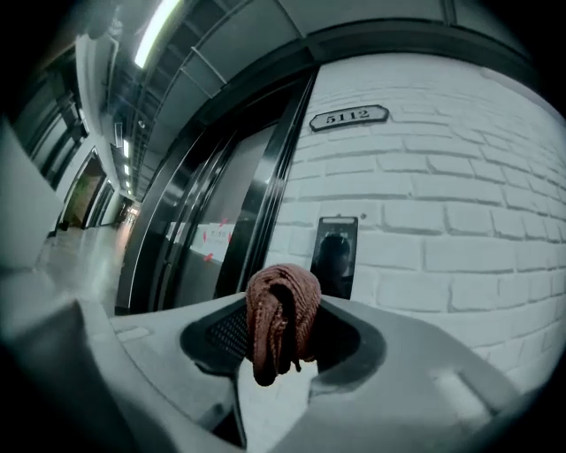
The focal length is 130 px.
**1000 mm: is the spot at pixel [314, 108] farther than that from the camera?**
No.

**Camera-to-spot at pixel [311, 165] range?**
344 mm.

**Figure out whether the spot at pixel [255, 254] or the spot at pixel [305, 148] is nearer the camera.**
The spot at pixel [255, 254].

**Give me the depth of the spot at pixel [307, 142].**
390 mm.

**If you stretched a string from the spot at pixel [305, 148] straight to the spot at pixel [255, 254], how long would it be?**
348 mm.

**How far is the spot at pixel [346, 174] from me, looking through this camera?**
283 mm.

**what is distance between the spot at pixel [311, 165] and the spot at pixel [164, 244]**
1841 mm.

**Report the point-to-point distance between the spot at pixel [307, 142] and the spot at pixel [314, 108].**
268 mm.

